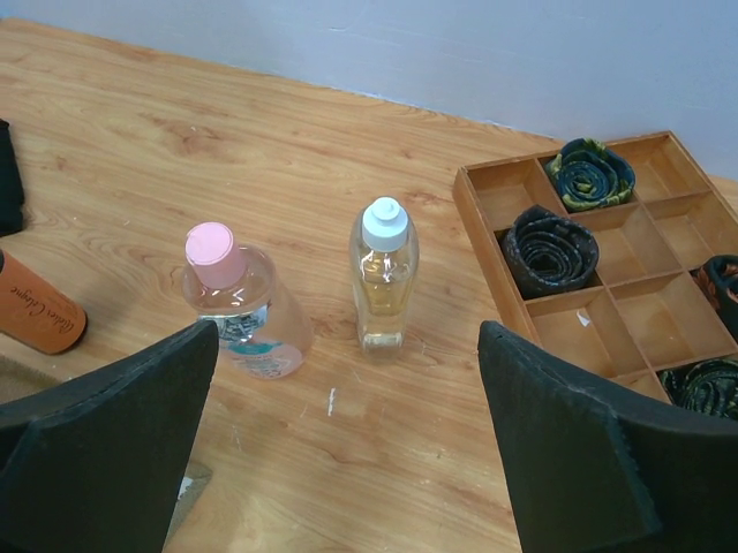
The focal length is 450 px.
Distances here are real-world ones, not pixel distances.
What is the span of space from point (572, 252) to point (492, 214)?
0.108 metres

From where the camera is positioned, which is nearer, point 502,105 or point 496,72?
point 496,72

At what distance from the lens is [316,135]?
1.929 ft

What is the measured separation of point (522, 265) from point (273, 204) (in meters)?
0.292

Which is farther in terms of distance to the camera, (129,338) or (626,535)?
(129,338)

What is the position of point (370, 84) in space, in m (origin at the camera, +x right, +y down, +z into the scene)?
(0.007, -0.257, 0.607)

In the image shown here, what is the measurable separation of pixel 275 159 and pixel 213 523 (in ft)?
1.329

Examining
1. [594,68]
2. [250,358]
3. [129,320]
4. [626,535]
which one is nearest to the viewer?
[626,535]

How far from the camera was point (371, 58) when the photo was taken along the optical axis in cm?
57.2

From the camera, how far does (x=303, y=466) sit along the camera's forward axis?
0.392 meters

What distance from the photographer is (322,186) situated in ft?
1.793

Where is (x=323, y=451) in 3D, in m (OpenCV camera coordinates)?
(-0.038, 0.158, 0.398)

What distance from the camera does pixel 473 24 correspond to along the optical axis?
495mm

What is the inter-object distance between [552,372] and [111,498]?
9.5 cm

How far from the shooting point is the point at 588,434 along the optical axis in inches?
2.99

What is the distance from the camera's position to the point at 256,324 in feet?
0.989

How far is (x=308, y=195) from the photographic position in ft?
1.770

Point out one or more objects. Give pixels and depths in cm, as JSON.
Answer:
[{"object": "wooden tray", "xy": [600, 288], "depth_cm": 42.0}]
